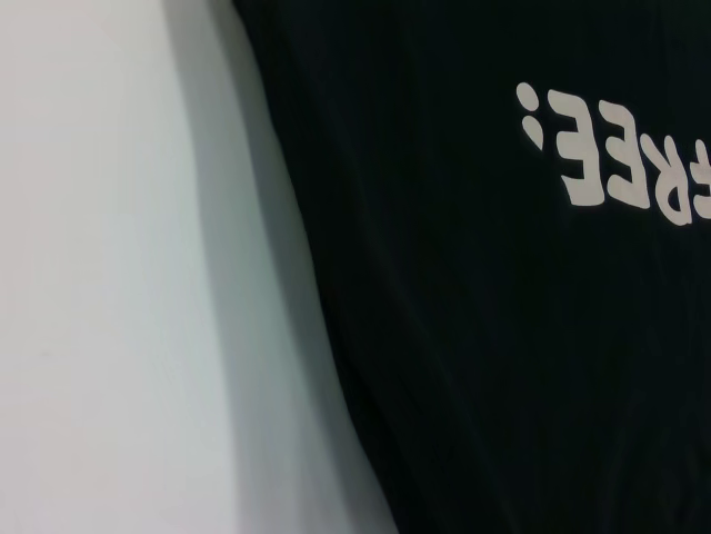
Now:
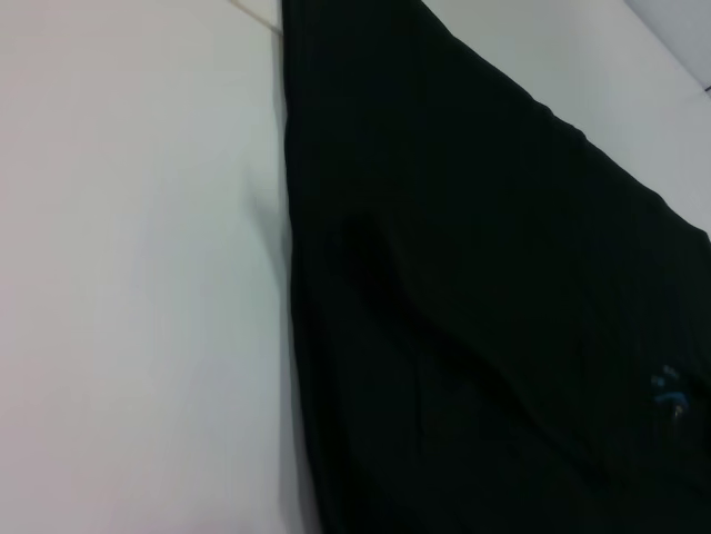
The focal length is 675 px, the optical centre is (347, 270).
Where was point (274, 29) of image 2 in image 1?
out of view
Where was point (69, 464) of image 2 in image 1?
[27, 200]
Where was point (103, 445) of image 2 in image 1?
[59, 180]
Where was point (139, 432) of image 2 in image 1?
[93, 164]
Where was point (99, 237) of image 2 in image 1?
out of view
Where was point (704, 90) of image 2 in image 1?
out of view
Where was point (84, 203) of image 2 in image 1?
out of view
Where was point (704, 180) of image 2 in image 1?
out of view
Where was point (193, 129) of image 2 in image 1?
out of view
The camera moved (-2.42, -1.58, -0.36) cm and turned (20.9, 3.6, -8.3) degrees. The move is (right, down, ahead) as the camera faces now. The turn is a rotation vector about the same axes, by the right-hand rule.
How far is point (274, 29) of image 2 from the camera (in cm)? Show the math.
Match in image 1: out of view, so can't triangulate
Depth by eye ≈ 32.0 cm
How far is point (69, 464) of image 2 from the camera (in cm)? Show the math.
Match in image 1: (27, 200)
Lens distortion: small
With the camera's turn undone = (27, 200) rotated by (-20.9, -3.6, 8.3) degrees = (-37, 399)
Shift in x = -37 − 69 = -106 px
Pixels from centre = -37 − 347 = -384 px
Depth = (focal length × move right − pixels from centre × move ahead) / shift = (675 × (-2.42) − (-384) × (-0.36)) / (-106) = (-1633.5 − 138.24) / (-106) = -1771.74 / (-106) = 16.7 cm
